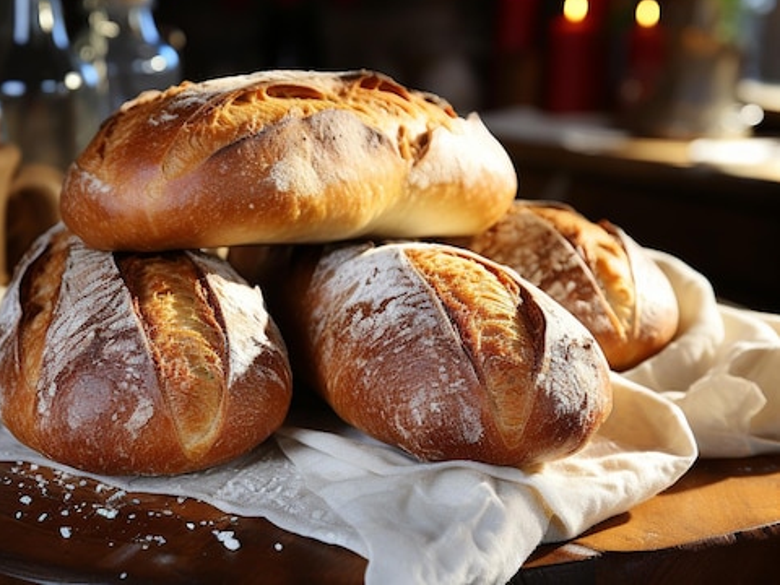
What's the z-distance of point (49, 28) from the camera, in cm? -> 118.8 cm
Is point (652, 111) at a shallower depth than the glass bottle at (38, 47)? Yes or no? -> No
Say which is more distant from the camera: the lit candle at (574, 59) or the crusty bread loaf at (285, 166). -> The lit candle
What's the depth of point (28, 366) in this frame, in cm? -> 85.5 cm
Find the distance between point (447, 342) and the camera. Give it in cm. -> 82.4 cm
